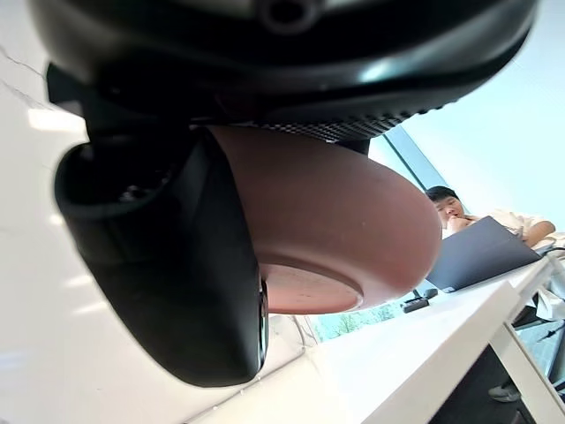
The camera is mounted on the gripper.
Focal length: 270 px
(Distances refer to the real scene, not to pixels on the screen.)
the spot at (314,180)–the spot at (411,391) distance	0.263 m
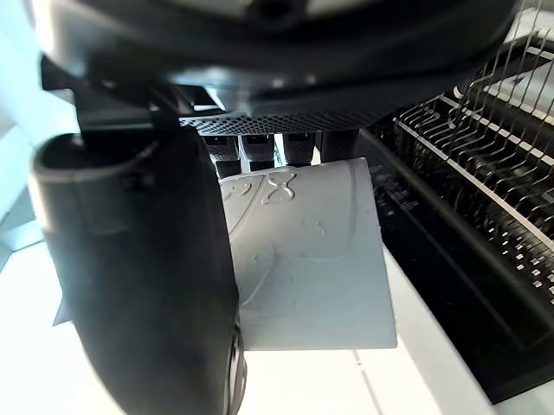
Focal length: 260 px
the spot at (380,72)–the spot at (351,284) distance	0.059 m
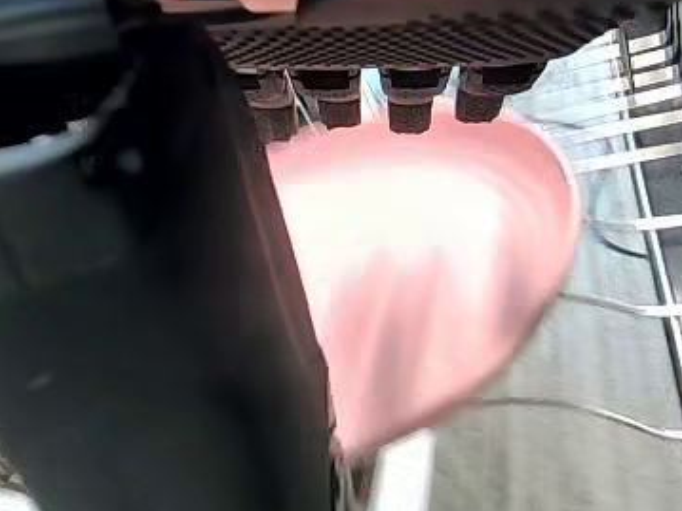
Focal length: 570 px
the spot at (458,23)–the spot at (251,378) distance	0.047 m
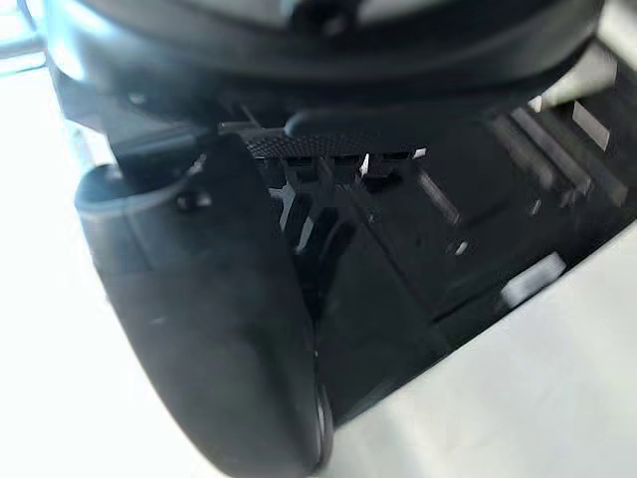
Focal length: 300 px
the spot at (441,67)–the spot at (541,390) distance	0.209 m
